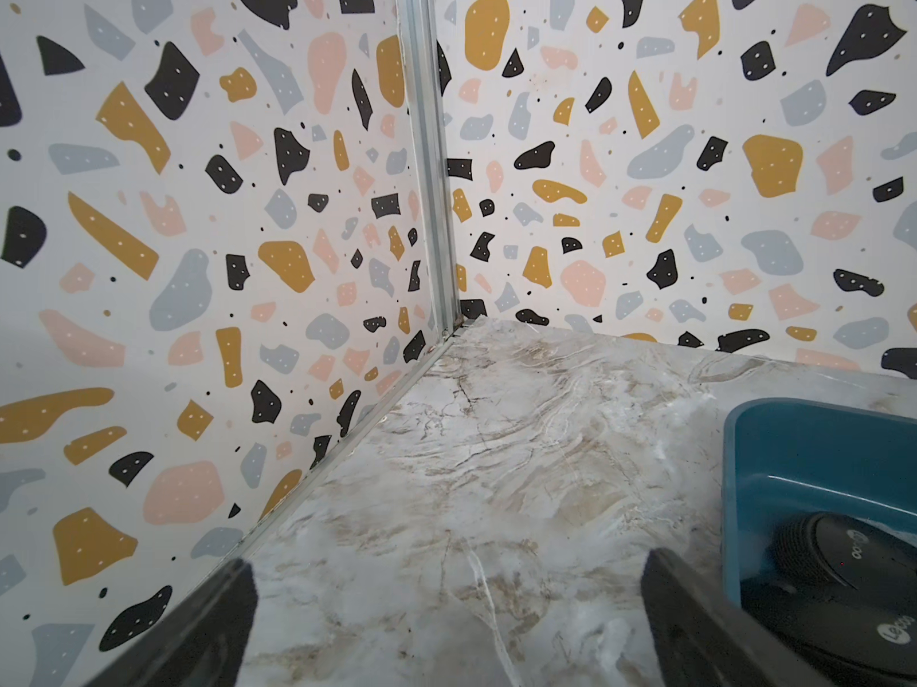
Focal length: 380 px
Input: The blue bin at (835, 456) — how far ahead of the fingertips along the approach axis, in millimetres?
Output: Approx. 143 mm.
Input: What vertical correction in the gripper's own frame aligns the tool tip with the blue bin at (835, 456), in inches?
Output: It's 3.4 in down in the gripper's frame.
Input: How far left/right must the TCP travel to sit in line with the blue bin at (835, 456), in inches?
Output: Close to 10.6 in to the right.
